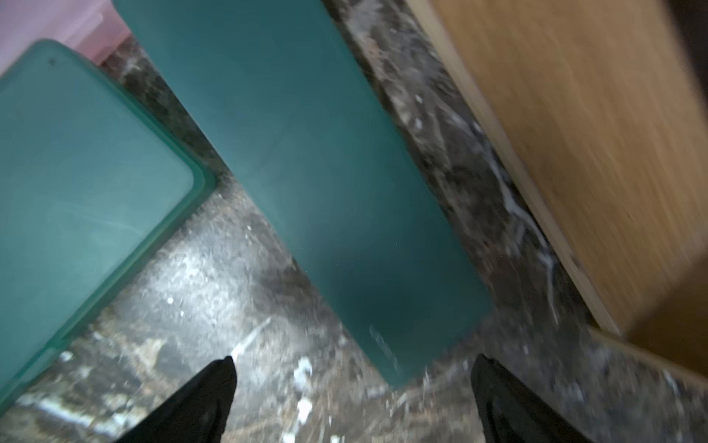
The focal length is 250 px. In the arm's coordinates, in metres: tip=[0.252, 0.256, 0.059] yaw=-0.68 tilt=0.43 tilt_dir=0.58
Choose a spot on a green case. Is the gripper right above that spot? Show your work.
Green case: at (101, 183)
Where the gripper would land: (339, 313)
Gap right in the picture ≈ -0.101 m
Gap up in the picture ≈ 0.065 m
Picture right, in the arm's axes = (cos(yaw), sin(yaw)) = (cos(-0.68), sin(-0.68)) = (0.778, -0.629)
Picture up, in the arm's axes = (-sin(yaw), cos(yaw)) = (0.629, 0.778)
Move = gap right × picture right + gap up × picture up = -0.101 × (0.778, -0.629) + 0.065 × (0.629, 0.778) = (-0.038, 0.114) m
Goal = tip + move = (0.252, 0.256) + (-0.038, 0.114) = (0.214, 0.370) m
Distance to move = √((-0.038)² + 0.114²) = 0.120 m
Lined up (within 0.02 m)? 0.120 ≥ 0.02, so no
